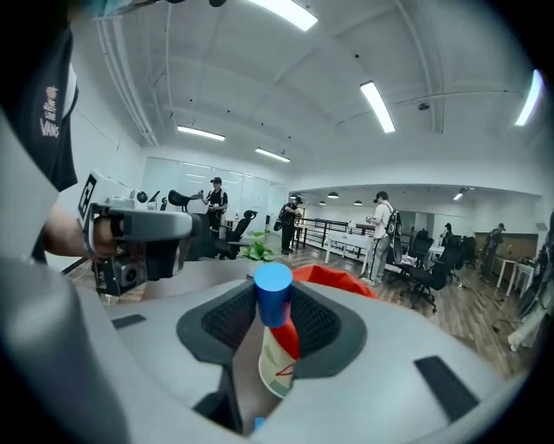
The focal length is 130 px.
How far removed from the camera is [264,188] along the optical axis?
17.331 feet

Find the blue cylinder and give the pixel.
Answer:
[273, 294]

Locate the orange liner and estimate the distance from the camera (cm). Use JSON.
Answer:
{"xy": [337, 284], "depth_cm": 23.9}

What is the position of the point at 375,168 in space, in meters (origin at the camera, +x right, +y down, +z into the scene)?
(2.677, -1.336, 2.898)

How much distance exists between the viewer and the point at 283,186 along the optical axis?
5.842 meters

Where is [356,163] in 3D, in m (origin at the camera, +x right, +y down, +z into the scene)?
(2.387, -1.629, 3.362)

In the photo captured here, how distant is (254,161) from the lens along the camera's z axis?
4.907m

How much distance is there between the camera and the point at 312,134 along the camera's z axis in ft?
12.091

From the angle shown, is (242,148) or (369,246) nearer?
(369,246)

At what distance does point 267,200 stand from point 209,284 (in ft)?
16.432

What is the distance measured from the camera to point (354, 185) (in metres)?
3.438

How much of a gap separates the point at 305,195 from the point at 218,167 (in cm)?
398.7

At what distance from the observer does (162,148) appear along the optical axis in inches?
119.56

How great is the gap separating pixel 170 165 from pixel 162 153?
46.4 centimetres

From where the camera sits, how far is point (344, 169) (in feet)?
12.154

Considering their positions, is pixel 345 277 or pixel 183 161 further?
pixel 183 161

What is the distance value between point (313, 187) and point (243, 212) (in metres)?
2.807

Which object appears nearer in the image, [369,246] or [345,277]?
[345,277]

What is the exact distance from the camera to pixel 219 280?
55.4cm
